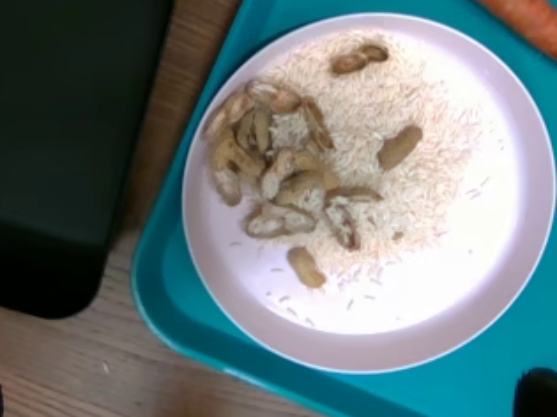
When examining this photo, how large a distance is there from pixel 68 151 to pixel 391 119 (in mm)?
168

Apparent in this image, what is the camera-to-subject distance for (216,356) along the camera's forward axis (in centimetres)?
31.7

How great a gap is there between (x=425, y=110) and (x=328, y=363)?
143 millimetres

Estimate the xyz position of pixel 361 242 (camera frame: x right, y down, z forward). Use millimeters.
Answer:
(43, 18, 304)

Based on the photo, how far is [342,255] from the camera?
30.9 centimetres

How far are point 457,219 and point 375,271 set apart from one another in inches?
2.00

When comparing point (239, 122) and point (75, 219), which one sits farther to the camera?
point (75, 219)

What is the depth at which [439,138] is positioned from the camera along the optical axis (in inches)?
11.58

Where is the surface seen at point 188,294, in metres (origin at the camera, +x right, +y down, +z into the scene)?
(-0.050, 0.048, 0.321)

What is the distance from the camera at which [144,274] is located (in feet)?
1.001

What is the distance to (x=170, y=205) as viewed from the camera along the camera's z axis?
0.299 meters

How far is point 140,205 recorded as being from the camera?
1.013ft

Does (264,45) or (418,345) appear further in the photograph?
(418,345)

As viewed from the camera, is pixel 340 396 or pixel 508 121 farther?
pixel 340 396

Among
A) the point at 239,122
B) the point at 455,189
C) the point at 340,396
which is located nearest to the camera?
the point at 239,122

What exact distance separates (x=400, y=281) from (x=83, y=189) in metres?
0.177

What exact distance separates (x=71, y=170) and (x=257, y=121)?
0.103 meters

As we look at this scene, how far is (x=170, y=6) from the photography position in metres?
0.280

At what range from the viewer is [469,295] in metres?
0.316

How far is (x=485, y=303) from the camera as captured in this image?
0.312 meters

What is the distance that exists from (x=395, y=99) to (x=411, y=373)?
6.29 inches

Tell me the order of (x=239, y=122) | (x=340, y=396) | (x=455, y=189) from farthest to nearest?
(x=340, y=396)
(x=455, y=189)
(x=239, y=122)

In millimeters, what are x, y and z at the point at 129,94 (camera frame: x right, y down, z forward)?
(-76, -58, 290)
